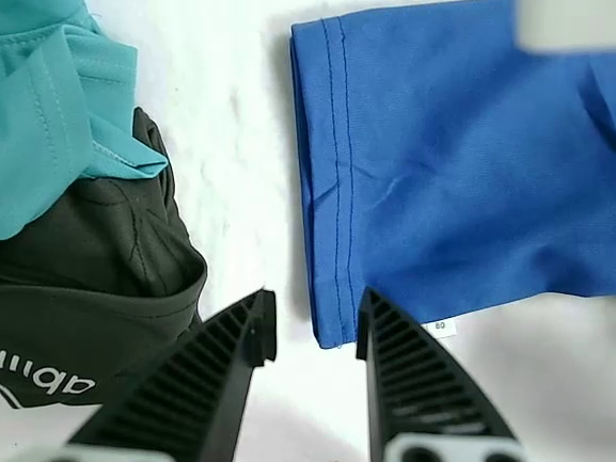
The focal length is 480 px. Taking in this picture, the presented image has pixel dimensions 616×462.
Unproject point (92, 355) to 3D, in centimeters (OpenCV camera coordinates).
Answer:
(-10.1, 5.8, 22.4)

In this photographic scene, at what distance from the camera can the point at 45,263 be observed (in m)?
0.212

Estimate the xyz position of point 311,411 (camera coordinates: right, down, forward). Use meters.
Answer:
(0.002, 0.103, 0.274)

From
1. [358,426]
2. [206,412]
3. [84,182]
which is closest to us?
[206,412]

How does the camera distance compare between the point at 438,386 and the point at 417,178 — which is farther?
the point at 417,178

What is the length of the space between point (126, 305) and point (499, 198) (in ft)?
0.587

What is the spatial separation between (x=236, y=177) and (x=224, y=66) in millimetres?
52

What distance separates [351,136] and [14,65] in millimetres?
145

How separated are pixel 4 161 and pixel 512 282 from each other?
8.73 inches

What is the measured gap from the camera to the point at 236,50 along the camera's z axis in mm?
224

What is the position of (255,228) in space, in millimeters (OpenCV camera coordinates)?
(-27, -1, 247)

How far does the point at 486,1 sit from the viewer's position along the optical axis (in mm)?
217

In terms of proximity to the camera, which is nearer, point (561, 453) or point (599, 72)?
point (599, 72)

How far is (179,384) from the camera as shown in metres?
0.091

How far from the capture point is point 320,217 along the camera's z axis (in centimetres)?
23.3

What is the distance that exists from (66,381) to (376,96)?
201 millimetres

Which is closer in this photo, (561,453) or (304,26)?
(304,26)

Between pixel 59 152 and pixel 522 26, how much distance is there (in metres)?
0.202

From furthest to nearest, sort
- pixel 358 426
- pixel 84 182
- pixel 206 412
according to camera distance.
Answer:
1. pixel 358 426
2. pixel 84 182
3. pixel 206 412

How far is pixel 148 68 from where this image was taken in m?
0.226

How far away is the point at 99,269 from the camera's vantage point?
8.44 inches

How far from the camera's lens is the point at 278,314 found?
0.849ft

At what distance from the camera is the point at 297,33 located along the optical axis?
214mm
